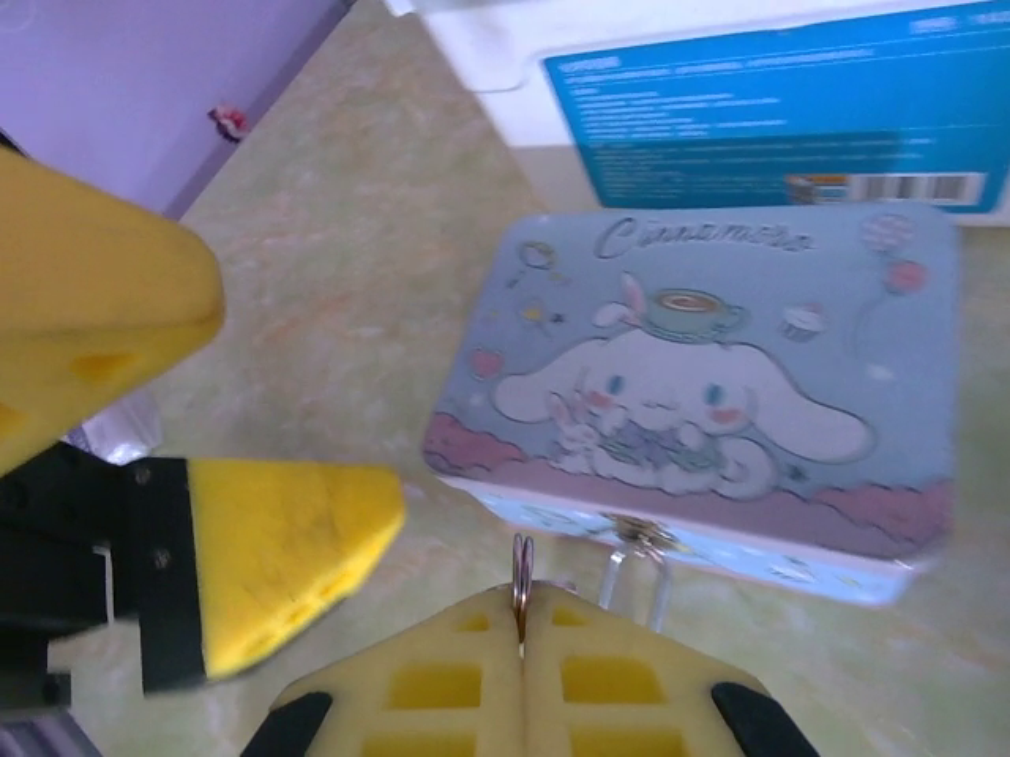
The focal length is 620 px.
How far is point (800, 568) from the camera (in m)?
0.202
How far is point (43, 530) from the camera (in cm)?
14.1
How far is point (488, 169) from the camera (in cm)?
43.5
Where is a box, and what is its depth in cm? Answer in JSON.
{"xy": [728, 377], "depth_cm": 20.9}
